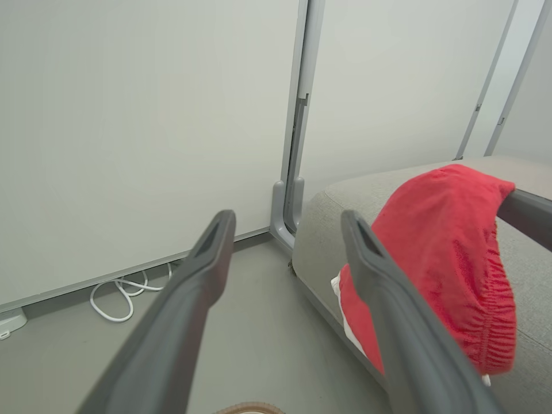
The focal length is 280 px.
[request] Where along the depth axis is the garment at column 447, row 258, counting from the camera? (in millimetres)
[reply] 142 mm.
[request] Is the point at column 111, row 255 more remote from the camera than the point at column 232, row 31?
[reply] Yes.
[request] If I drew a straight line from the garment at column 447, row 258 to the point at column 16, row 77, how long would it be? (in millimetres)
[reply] 657 mm.
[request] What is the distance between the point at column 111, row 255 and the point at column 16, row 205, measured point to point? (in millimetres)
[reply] 211 mm.
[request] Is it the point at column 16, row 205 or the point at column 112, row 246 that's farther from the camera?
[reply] The point at column 112, row 246.
